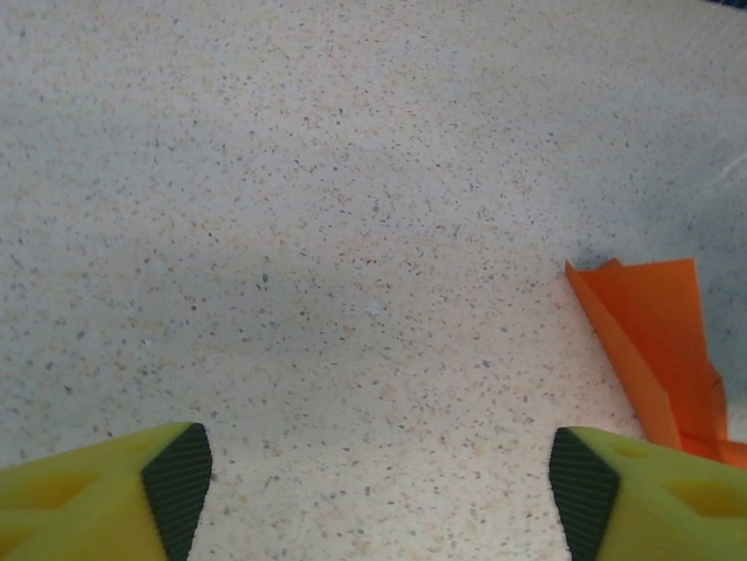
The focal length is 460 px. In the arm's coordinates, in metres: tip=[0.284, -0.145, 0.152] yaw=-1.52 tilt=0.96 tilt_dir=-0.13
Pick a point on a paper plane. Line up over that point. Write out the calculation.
Paper plane: pixel (660, 338)
Where the gripper would land: (306, 482)
Gap right in the picture ≈ 0.191 m
Gap up in the picture ≈ 0.076 m
Picture right, in the arm's axes = (cos(yaw), sin(yaw)) = (cos(-1.52), sin(-1.52)) = (0.051, -0.999)
Picture up, in the arm's axes = (-sin(yaw), cos(yaw)) = (0.999, 0.051)
Move = gap right × picture right + gap up × picture up = 0.191 × (0.051, -0.999) + 0.076 × (0.999, 0.051) = (0.086, -0.187) m
New position = tip + move = (0.284, -0.145) + (0.086, -0.187) = (0.370, -0.332) m
Length of the move = √(0.086² + (-0.187)²) = 0.206 m
Lined up already (within 0.02 m)? 0.206 ≥ 0.02, so no
